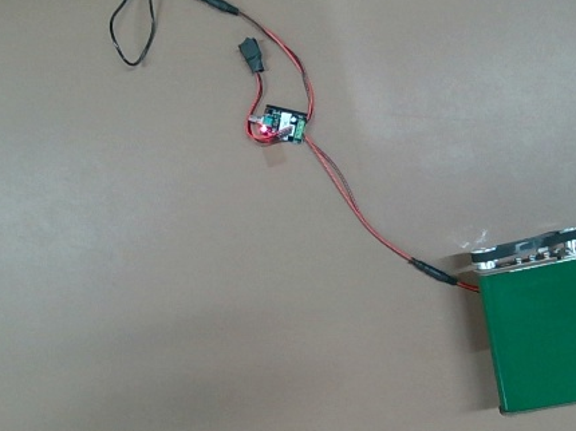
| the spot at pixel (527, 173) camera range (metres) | 0.583 |
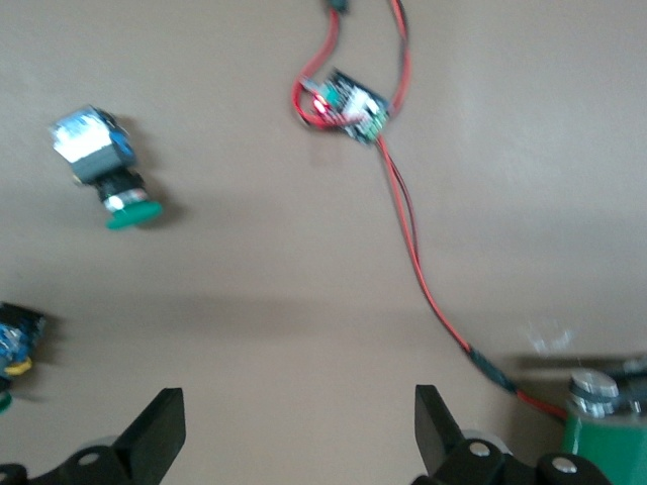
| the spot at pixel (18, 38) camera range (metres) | 0.268 |
